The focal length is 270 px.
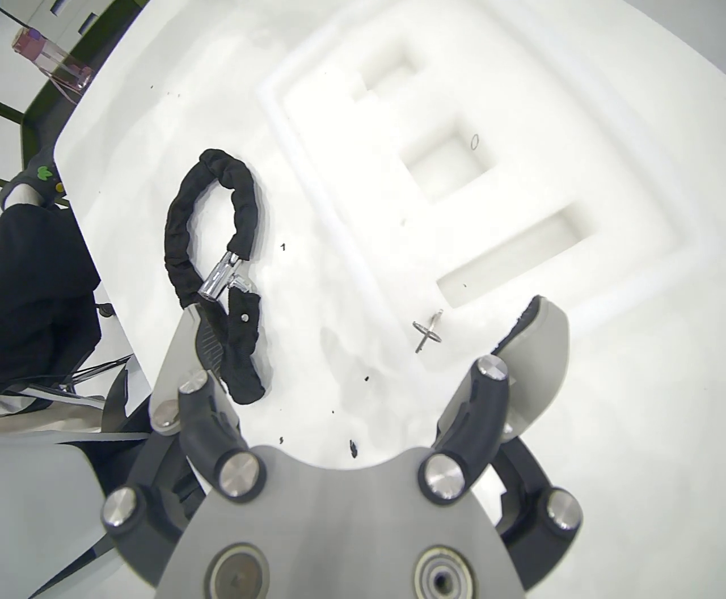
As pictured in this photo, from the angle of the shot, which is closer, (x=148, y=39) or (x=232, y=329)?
(x=232, y=329)

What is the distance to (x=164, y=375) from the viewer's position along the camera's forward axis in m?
0.088

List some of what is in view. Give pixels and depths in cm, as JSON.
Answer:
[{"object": "white foam tray", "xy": [566, 142], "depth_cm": 16.8}, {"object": "key", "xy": [427, 335], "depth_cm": 18.2}]

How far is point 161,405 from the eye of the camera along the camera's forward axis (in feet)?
0.265

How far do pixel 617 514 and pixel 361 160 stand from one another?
1.068 ft

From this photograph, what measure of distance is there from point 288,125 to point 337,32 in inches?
3.51

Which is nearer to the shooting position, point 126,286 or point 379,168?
point 379,168

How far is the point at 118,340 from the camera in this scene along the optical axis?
45.50 inches

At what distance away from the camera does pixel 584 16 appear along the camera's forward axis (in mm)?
183

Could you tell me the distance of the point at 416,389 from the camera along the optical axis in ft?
0.737

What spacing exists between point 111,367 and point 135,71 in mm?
767

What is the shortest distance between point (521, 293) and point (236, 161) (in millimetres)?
287

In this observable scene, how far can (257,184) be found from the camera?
0.283 m

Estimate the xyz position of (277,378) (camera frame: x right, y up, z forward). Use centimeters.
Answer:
(-7.6, -8.9, 26.8)

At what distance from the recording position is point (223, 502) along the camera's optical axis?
0.176 ft

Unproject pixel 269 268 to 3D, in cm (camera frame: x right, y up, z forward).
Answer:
(-8.6, 2.1, 27.4)

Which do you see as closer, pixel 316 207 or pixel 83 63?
pixel 316 207

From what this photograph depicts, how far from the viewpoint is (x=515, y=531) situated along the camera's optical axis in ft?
0.203
